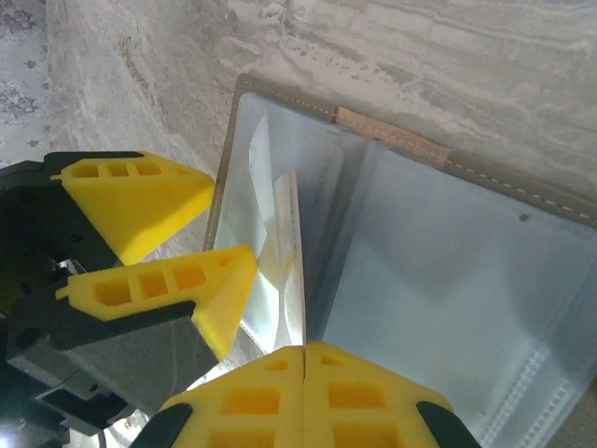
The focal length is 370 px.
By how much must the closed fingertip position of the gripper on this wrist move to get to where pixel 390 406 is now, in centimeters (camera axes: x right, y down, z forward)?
(1.5, -0.4, -3.1)

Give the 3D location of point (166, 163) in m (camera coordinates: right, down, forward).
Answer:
(-0.062, -0.028, 0.169)

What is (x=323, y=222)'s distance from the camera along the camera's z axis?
0.430 ft

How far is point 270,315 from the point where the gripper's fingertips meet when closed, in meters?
0.056

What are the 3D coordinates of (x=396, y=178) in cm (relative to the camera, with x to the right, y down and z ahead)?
(2.9, -1.4, 10.9)

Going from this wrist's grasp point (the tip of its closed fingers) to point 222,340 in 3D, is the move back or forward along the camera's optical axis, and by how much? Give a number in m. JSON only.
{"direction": "forward", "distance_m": 0.035}

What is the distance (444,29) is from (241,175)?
10.0cm

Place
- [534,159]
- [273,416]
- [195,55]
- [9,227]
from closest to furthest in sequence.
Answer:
[273,416]
[534,159]
[9,227]
[195,55]

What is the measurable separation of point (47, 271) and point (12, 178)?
0.039 meters

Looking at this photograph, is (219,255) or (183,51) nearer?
(219,255)

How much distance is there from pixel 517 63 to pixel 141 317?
11.9 cm

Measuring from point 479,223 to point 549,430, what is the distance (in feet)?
0.164

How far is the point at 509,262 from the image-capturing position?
8.7 cm

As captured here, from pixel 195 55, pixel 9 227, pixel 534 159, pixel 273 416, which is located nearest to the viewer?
pixel 273 416

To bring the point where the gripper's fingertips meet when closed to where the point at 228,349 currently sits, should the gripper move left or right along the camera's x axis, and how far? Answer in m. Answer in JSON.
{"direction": "left", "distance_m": 0.028}

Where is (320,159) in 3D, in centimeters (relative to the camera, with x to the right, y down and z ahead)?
(0.7, -2.3, 13.0)

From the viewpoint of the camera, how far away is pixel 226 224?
0.179 metres

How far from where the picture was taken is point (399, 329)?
0.366 ft

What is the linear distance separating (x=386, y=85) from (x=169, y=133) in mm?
158

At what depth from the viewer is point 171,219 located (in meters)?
0.174

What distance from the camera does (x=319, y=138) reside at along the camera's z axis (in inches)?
5.13

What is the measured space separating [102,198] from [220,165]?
5.6 cm

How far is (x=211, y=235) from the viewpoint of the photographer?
19.4 centimetres

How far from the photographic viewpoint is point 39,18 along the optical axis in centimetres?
51.5

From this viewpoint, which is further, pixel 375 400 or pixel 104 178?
pixel 104 178

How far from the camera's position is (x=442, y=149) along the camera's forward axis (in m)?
0.098

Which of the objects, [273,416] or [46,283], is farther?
[46,283]
